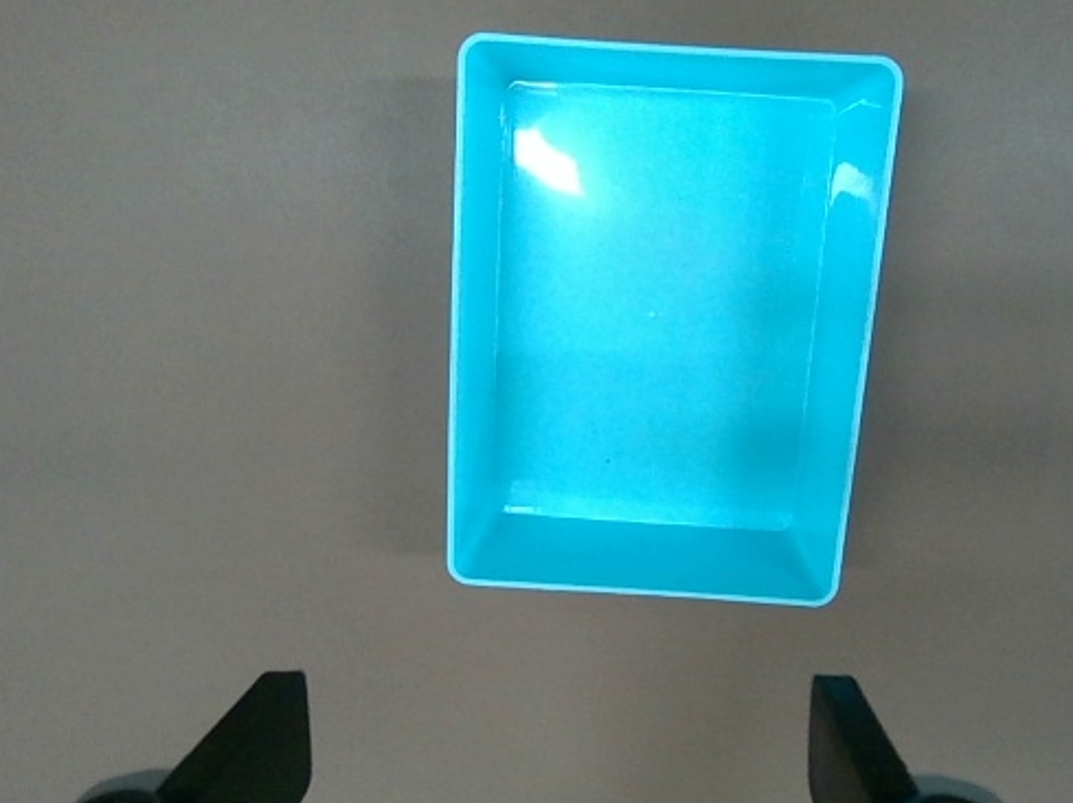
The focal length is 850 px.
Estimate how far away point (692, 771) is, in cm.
66.3
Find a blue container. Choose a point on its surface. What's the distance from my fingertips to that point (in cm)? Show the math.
Where the fingertips would meet: pixel (559, 723), depth ≈ 16.4 cm
Blue container: pixel (672, 207), depth ≈ 57.3 cm
Ahead = object depth - fingertip depth = 57.3 - 16.4 = 40.9 cm
Right of the fingertips ≈ 5.1 cm
Down from the fingertips ≈ -19.3 cm
Distance = √(ahead² + right² + down²) = √(40.9² + 5.1² + (-19.3)²) = 45.5 cm
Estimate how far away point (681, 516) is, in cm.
61.9
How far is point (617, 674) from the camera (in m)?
0.646
